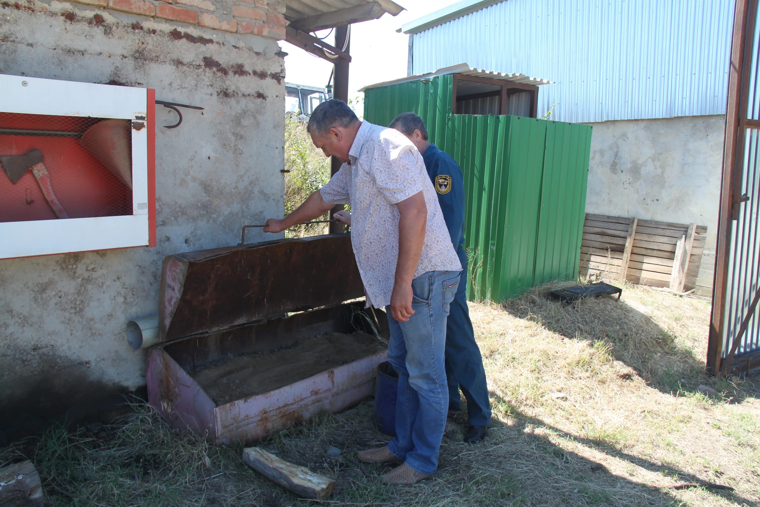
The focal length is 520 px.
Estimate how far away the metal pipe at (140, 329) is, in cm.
318.4
